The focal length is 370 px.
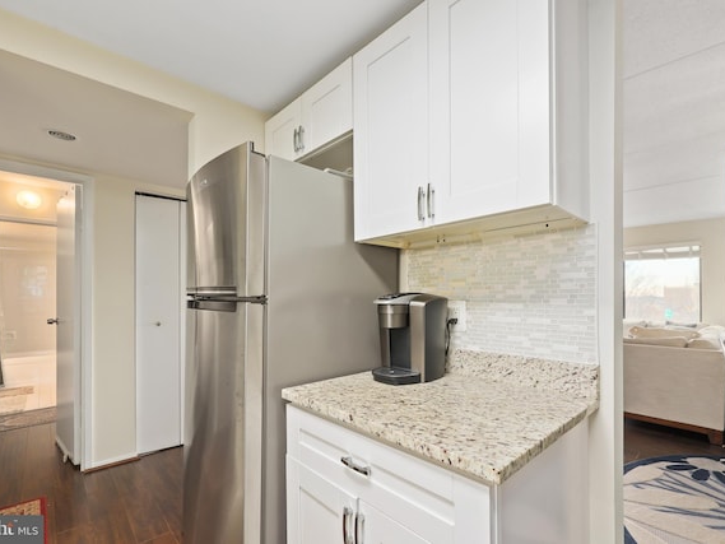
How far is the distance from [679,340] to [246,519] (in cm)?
395

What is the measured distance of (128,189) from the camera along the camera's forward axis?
303cm

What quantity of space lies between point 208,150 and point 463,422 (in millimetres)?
1810

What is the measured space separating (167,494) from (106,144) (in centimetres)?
229

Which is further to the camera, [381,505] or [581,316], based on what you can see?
[581,316]

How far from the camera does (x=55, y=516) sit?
6.93 feet

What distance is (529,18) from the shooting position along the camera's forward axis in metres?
1.01

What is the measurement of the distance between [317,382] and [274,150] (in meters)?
1.36

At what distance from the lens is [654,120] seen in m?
2.70

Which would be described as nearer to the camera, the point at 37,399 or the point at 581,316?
the point at 581,316

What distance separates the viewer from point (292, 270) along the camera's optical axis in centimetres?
139

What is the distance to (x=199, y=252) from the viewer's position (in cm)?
161

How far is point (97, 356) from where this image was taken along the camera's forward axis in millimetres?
2820

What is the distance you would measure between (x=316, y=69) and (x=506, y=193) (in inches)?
48.5

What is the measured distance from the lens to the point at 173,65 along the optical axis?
5.83ft

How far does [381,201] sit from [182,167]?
206 centimetres

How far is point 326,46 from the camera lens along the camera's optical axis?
164 cm

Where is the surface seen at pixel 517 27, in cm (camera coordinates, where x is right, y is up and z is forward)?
(43, 68, 103)

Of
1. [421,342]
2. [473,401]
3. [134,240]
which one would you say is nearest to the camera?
[473,401]

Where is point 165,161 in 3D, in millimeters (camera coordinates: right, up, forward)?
(-1420, 797, 2672)

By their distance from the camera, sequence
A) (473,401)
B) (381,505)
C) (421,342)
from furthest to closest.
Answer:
(421,342) → (473,401) → (381,505)

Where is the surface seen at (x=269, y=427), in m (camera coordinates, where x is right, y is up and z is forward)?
(-0.33, -0.55, 1.32)

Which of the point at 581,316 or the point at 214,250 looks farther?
the point at 214,250
